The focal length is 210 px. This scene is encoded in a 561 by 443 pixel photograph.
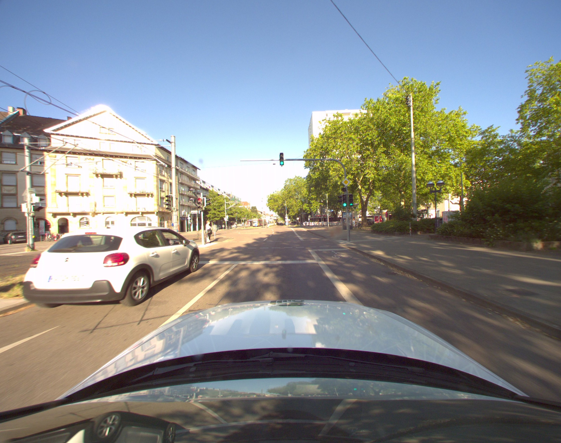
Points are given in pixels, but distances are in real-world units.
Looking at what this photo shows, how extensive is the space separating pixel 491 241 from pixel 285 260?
332 inches

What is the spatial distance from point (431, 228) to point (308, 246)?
10006mm

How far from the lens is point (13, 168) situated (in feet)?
114

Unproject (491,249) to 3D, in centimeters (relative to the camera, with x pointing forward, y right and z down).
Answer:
(799, 789, 110)

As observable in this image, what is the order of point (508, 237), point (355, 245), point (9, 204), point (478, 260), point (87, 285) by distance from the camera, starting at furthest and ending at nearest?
point (9, 204), point (355, 245), point (508, 237), point (478, 260), point (87, 285)

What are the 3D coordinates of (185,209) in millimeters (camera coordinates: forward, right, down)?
(55791, -26356, -2954)

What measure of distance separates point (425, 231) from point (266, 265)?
1395cm

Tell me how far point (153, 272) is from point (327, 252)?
7.53m

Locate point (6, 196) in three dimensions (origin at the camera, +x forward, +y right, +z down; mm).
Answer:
(34349, -45512, -3830)

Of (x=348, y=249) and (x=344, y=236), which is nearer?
(x=348, y=249)

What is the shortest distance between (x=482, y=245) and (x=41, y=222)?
5711 cm

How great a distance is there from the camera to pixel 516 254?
6839 mm

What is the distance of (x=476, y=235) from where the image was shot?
9256mm

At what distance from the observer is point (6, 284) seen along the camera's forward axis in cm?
526

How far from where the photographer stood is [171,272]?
5.11 meters

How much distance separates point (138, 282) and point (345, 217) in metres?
26.7

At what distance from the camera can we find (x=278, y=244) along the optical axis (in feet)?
47.4

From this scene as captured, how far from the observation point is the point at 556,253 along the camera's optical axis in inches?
261

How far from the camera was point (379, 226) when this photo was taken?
18311 mm

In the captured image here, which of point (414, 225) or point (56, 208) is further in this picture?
point (56, 208)

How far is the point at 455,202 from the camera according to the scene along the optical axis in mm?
9997

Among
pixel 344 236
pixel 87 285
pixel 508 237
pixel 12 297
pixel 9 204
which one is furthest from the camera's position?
pixel 9 204

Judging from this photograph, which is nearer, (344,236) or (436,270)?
(436,270)
